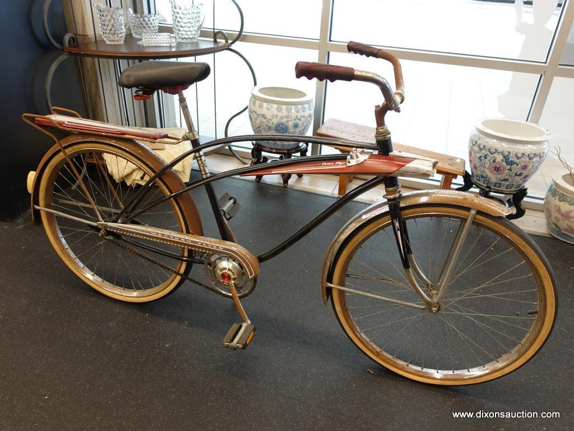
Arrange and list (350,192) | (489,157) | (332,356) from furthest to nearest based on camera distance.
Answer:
(489,157) > (332,356) > (350,192)

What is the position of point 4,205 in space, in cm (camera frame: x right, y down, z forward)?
(-138, -5, 215)

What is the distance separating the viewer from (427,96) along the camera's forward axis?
2.69 meters

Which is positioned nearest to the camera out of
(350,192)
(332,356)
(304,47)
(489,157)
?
(350,192)

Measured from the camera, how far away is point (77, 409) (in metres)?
1.34

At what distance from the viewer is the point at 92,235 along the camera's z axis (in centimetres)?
213

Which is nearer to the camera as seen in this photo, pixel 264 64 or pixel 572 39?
pixel 572 39

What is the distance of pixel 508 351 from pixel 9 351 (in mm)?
1695

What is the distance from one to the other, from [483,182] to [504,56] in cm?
70

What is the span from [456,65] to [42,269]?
2.30 meters

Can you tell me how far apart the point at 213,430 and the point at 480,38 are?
7.50 feet

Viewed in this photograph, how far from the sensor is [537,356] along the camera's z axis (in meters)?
1.57

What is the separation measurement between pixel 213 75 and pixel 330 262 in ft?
6.37

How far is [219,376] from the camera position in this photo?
1470 millimetres

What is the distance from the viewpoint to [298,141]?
1.29 meters

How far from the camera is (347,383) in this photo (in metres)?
1.46

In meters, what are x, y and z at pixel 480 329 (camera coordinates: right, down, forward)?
(0.73, 0.43, 1.67)

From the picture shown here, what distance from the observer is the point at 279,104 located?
237 centimetres

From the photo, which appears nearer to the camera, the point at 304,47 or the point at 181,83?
the point at 181,83

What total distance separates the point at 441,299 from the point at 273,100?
1460 millimetres

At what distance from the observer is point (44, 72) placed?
2.18 meters

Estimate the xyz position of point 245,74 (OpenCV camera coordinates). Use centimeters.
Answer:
(-27, -93, 289)

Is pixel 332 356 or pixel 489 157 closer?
pixel 332 356
